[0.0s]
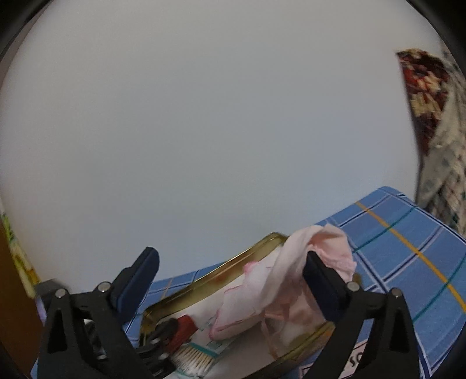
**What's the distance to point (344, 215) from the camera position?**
Around 12.9 inches

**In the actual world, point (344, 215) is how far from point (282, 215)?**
Around 5.7 inches

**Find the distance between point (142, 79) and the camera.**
Around 10.0 inches

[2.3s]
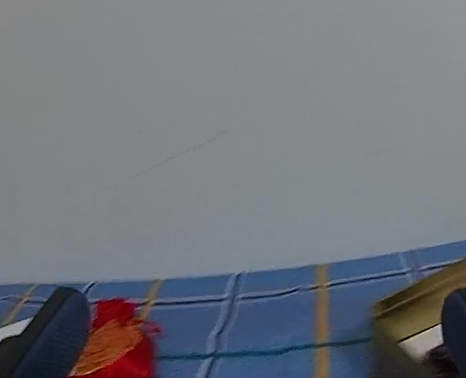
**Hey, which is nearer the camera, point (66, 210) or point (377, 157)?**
Point (377, 157)

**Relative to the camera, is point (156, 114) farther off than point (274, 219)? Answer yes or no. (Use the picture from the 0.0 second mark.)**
No

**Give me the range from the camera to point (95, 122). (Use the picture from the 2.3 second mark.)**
Around 13.8 inches

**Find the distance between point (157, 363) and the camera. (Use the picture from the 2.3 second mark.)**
Around 10.4 inches

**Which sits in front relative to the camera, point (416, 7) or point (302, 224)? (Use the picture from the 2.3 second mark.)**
Point (416, 7)

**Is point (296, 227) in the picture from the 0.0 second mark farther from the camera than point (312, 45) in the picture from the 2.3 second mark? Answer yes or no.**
Yes

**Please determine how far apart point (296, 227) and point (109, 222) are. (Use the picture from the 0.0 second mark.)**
Around 17.1 inches

